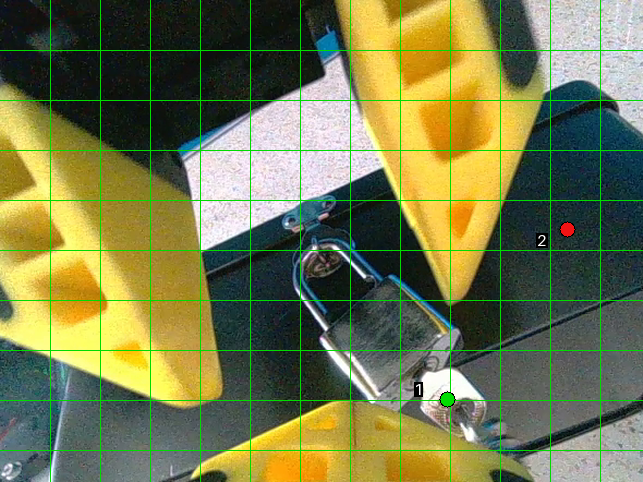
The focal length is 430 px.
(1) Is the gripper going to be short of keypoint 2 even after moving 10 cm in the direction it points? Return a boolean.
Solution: False
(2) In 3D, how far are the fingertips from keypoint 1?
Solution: About 2.8 cm.
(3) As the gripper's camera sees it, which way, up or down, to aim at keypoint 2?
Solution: Up.
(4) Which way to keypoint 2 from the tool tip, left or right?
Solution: Right.
